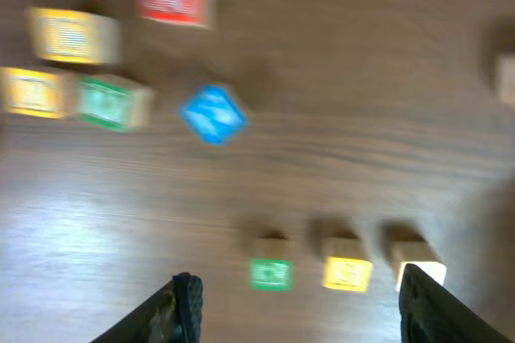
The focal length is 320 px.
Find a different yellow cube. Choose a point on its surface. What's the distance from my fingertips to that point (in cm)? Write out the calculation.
Where the fingertips would meet: at (286, 289), depth ≈ 9.5 cm
Different yellow cube: at (75, 34), depth ≈ 20.1 cm
Forward = object depth - fingertip depth = 20.1 - 9.5 = 10.6 cm
Right of the fingertips ≈ -13.6 cm
Down from the fingertips ≈ -12.5 cm
Total distance = √(forward² + right² + down²) = √(10.6² + (-13.6)² + (-12.5)²) = 21.3 cm
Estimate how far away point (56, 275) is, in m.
0.30
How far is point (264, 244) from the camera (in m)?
0.27
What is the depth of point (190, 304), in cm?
9.2
